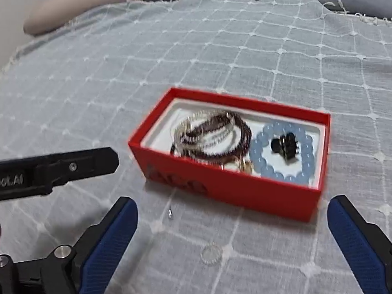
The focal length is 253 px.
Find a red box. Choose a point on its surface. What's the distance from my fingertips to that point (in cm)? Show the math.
Where the fingertips would meet: pixel (235, 198), depth ~ 12.9 cm
Red box: pixel (232, 193), depth ~ 21.7 cm
Forward = object depth - fingertip depth = 21.7 - 12.9 = 8.8 cm
Right of the fingertips ~ -0.2 cm
Down from the fingertips ~ 2.0 cm
Straight-line distance = sqrt(forward**2 + right**2 + down**2) = sqrt(8.8**2 + (-0.2)**2 + 2.0**2) = 9.0 cm
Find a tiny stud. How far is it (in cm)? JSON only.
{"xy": [171, 214], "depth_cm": 23.2}
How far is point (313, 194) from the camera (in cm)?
18.0
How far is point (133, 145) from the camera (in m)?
0.22
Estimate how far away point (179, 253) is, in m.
0.20
